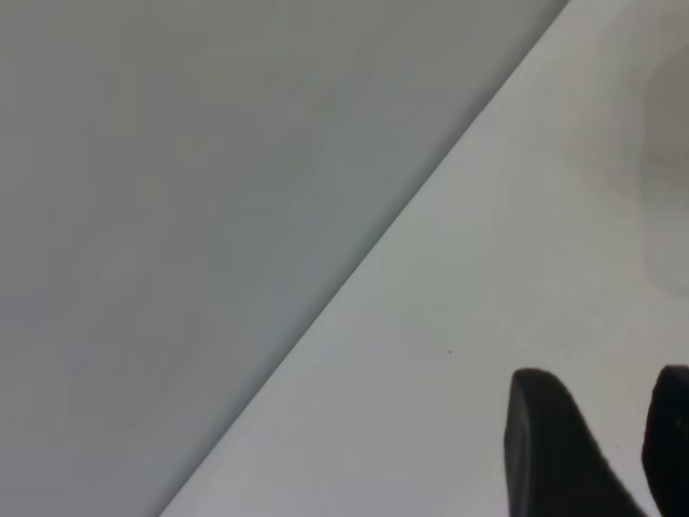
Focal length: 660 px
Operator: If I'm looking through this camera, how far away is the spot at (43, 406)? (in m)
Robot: 0.469 m
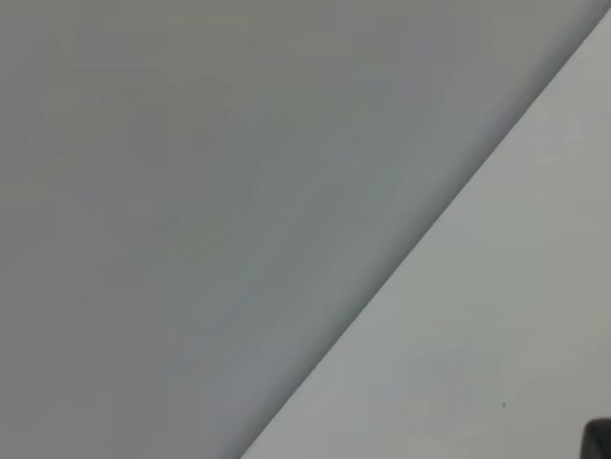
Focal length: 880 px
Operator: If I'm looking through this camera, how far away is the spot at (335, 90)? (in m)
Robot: 0.513 m
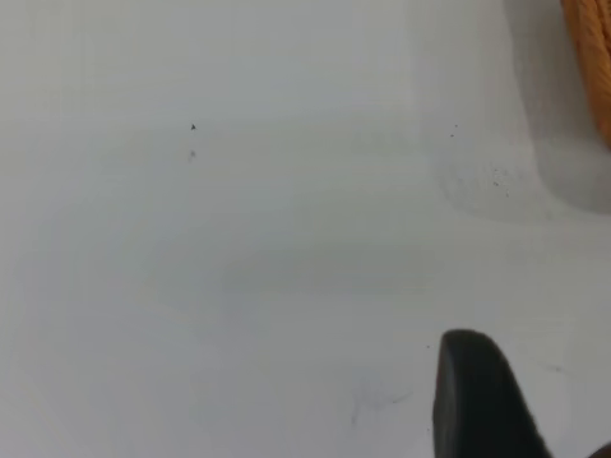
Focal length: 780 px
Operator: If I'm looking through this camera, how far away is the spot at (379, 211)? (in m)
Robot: 0.476 m
